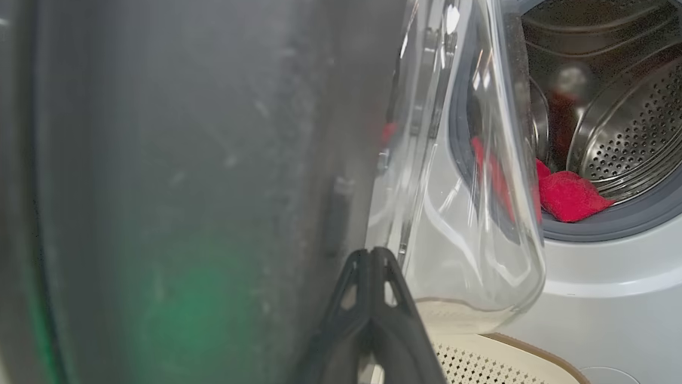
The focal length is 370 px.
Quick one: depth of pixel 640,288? 411mm
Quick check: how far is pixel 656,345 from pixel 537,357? 150mm
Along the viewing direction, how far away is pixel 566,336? 482mm
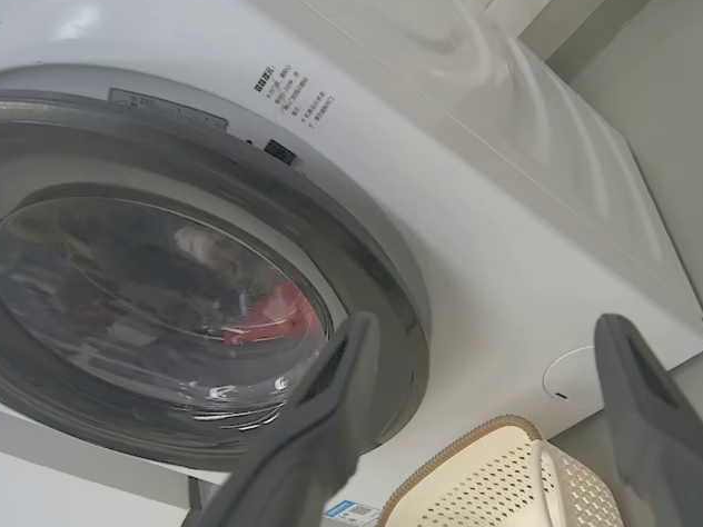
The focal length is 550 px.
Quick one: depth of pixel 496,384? 539mm
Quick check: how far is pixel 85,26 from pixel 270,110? 114mm
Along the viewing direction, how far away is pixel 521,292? 444mm
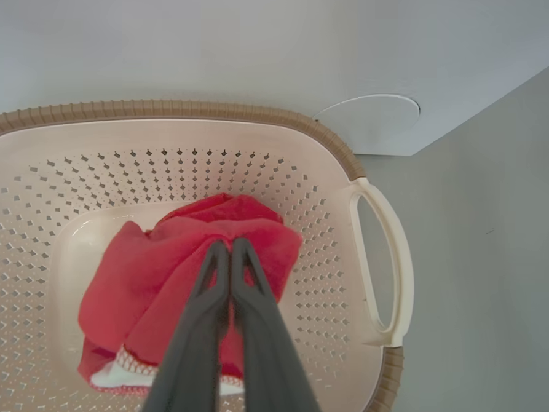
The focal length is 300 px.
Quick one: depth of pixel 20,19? 123mm
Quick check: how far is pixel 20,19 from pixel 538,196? 574mm
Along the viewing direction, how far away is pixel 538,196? 434mm
